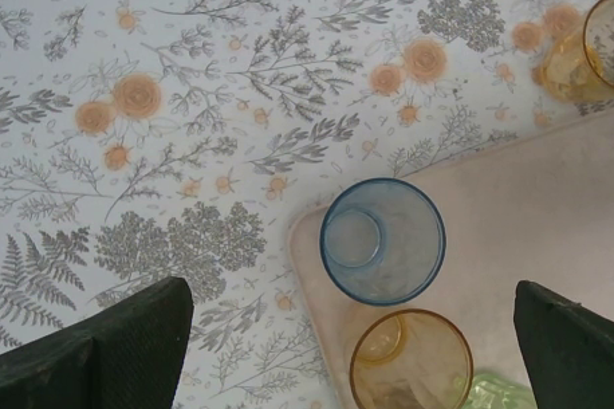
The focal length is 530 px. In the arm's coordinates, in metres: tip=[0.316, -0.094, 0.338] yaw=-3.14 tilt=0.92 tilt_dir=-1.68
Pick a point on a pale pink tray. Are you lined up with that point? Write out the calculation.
Pale pink tray: pixel (570, 208)
Going straight down, the gripper lands at: (301, 259)
Error right in the image: about 0.261 m
Error up in the image: about 0.049 m
Image right, in the arm's axes = (cos(yaw), sin(yaw)) = (cos(-3.14), sin(-3.14)) = (-1.000, -0.002)
Image up, in the arm's axes = (-sin(yaw), cos(yaw)) = (0.002, -1.000)
Move = error right * image right + error up * image up = 0.261 * (-1.000, -0.002) + 0.049 * (0.002, -1.000) = (-0.261, -0.050) m
Target = tip + move = (0.316, -0.094) + (-0.261, -0.050) = (0.055, -0.144) m
Length of the move = sqrt((-0.261)^2 + (-0.050)^2) = 0.266 m
Lined up (within 0.02 m)? 0.266 >= 0.02, so no
